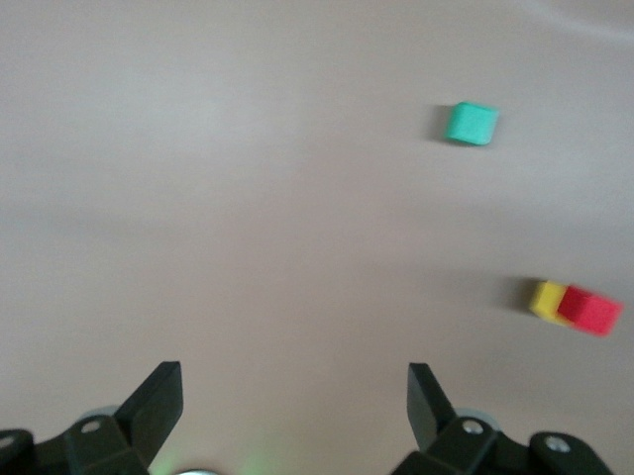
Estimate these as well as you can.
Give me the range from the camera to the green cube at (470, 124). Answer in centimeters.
It's roughly 51.7 centimeters from the lens.
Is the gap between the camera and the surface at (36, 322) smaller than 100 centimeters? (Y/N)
Y
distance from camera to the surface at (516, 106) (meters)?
0.555 meters from the camera.
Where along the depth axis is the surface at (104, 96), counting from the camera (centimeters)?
Approximately 58.3 centimeters.
